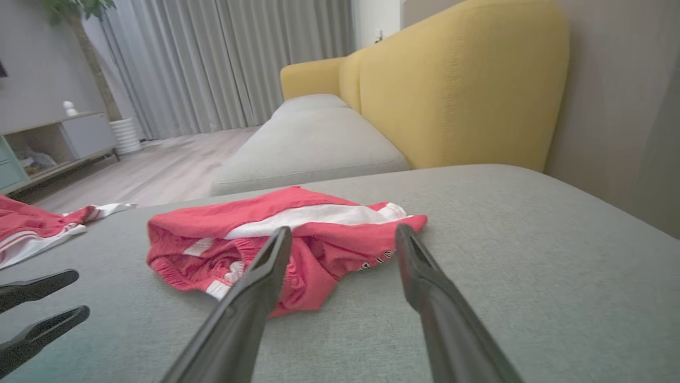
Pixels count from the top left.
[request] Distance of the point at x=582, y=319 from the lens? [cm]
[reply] 20
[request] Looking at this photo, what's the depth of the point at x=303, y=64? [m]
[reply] 2.72
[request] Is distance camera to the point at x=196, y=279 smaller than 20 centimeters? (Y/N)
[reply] N
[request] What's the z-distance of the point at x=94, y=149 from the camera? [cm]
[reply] 228
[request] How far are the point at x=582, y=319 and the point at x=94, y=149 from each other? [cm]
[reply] 324
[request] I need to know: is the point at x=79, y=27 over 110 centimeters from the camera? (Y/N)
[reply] Y
